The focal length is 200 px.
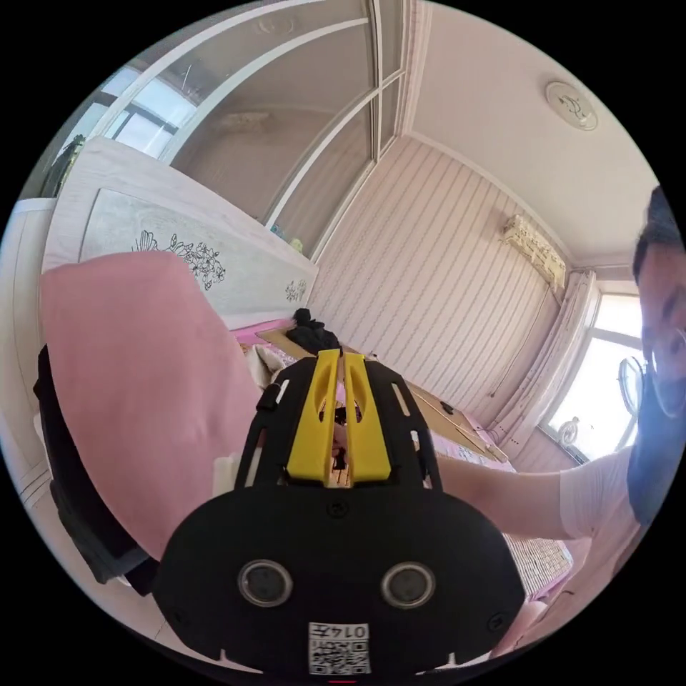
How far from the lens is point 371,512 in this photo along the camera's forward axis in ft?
0.147

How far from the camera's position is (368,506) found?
4.6cm

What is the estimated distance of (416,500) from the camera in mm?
47

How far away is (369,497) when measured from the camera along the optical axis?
1.91 inches

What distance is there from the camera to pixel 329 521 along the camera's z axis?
0.139 feet
